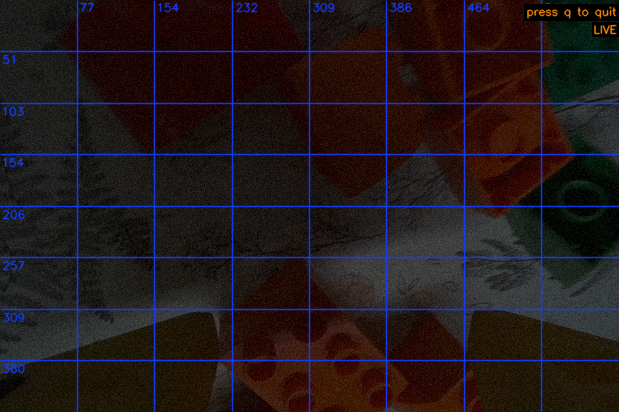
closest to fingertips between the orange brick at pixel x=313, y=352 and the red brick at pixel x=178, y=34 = orange brick
